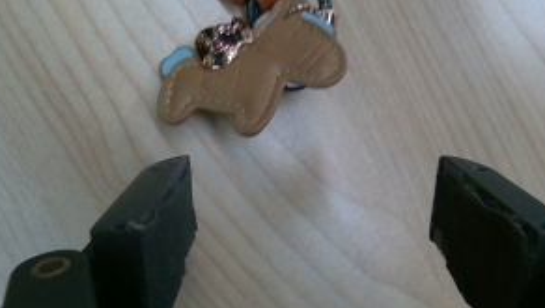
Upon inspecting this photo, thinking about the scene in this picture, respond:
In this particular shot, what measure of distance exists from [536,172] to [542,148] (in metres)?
0.01

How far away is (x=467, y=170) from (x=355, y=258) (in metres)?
0.07

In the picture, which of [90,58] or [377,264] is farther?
[377,264]

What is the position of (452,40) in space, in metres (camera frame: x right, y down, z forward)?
(0.069, -0.044, 0.154)

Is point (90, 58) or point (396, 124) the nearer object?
point (90, 58)

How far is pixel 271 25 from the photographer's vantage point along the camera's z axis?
126 millimetres

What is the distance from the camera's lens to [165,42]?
5.14 inches

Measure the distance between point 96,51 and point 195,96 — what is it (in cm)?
3.5

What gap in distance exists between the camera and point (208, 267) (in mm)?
134

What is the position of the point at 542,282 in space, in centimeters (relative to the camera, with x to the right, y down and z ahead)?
(4.5, 2.2, 6.7)

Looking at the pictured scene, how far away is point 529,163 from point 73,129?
0.558ft

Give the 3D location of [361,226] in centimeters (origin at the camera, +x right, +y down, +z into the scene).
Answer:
(3.2, 2.6, 14.6)

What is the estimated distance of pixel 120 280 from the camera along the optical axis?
0.221ft

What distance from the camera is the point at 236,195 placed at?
136 mm

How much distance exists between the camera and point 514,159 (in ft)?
0.53

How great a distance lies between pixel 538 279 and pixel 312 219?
0.08 meters

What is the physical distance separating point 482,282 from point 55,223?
0.12m

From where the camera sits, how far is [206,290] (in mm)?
134

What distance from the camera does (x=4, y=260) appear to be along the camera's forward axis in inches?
4.75

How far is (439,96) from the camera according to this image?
0.502ft

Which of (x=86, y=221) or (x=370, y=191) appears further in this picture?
(x=370, y=191)
